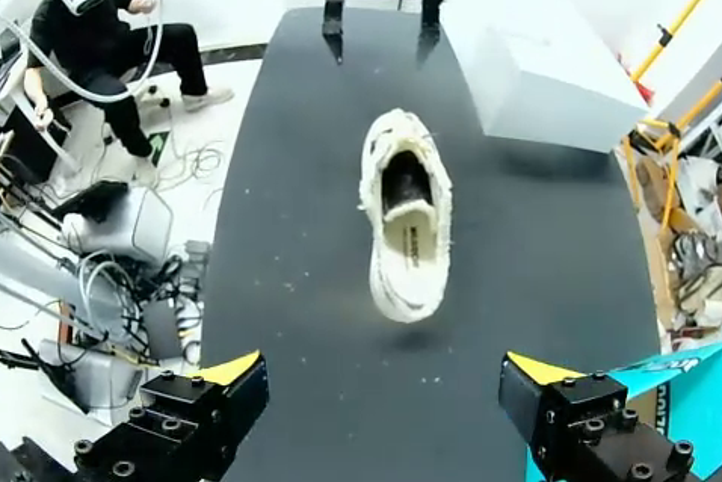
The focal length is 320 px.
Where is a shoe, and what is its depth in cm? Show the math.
Location: (407, 185)
Edge pixels: (367, 216), (450, 216)
Apparent size = 450 - 367 = 83 px
True size ~ 7.9 cm
Distance = focal length * true size / apparent size = 320 * 7.9 / 83 = 30.5 cm
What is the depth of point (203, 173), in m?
1.212
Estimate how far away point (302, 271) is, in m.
0.355
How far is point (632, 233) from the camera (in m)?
0.441
